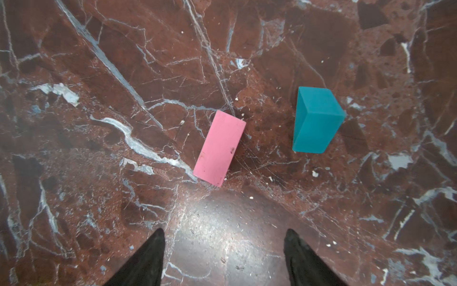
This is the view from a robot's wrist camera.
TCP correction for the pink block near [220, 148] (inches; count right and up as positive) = [0.0, 0.7]
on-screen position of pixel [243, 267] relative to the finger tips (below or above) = below
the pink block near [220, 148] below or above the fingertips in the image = above
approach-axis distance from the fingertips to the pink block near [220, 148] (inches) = 2.7
